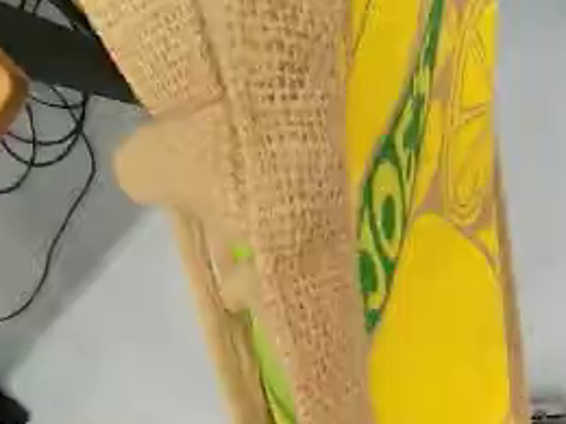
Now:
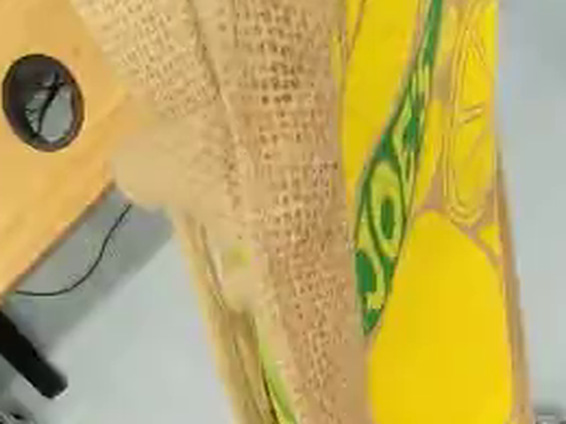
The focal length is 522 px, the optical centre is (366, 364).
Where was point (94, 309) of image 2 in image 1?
[48, 332]
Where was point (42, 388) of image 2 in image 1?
[3, 422]
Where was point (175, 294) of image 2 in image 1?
[132, 307]
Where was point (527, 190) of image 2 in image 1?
[508, 151]
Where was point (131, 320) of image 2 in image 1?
[89, 340]
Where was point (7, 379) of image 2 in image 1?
out of view
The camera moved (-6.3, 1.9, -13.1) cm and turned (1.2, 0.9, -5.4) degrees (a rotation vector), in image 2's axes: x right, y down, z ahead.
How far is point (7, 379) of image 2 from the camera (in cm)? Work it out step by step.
In image 1: out of view, so can't triangulate
Depth ≈ 148.8 cm
